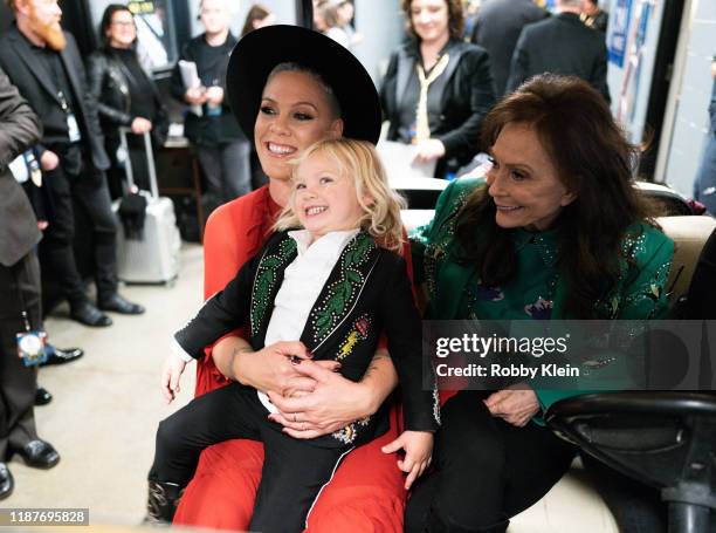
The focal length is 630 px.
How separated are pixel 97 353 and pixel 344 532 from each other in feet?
7.53

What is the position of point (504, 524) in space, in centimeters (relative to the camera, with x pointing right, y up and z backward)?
(29, -51, -125)

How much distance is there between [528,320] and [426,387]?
0.29 meters

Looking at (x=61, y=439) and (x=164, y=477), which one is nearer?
(x=164, y=477)

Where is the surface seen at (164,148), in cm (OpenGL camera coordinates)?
(-124, 76, -406)

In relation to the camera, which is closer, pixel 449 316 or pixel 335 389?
pixel 335 389

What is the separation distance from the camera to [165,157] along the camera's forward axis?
4.16 meters

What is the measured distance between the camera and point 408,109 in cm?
221

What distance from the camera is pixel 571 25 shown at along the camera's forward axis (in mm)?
2004

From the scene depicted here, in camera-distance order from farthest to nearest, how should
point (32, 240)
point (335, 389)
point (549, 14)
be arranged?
point (549, 14)
point (32, 240)
point (335, 389)

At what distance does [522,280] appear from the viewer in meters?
1.37

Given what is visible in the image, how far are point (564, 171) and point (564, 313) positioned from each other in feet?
0.94

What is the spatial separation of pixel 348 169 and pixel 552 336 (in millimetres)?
551

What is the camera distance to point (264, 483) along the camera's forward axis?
1158 mm

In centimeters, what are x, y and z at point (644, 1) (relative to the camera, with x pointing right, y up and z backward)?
(150, 138, -331)

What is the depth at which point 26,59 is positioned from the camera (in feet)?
6.51

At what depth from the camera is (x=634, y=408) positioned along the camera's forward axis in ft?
3.30

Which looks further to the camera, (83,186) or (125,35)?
(83,186)

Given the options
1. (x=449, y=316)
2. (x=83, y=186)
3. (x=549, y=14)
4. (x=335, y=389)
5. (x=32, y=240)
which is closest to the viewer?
(x=335, y=389)

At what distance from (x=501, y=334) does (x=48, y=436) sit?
1.98 metres

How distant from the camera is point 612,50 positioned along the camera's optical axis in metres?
3.80

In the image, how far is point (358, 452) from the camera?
1.24m

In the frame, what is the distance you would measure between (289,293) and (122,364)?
196cm
